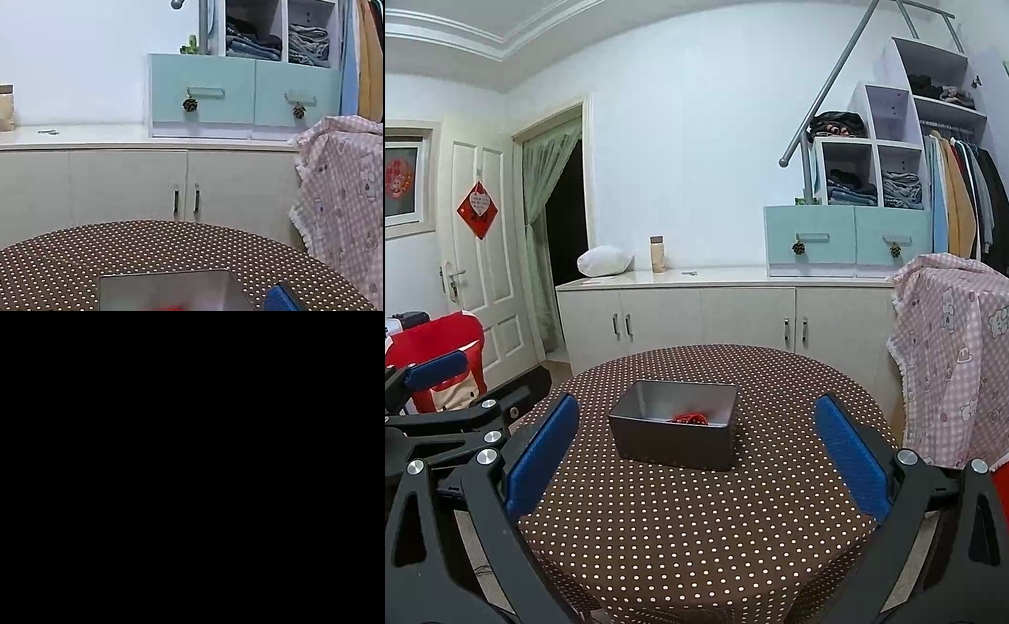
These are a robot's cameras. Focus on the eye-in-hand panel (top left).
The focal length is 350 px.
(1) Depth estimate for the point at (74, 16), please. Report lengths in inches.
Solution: 55.3 in.
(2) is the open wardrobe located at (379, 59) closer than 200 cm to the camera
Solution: Yep.
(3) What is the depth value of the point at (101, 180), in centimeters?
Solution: 110.2 cm.
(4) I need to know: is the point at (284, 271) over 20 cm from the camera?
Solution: Yep.
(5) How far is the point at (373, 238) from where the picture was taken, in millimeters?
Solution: 874 mm.
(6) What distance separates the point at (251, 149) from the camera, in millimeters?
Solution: 1175 mm.
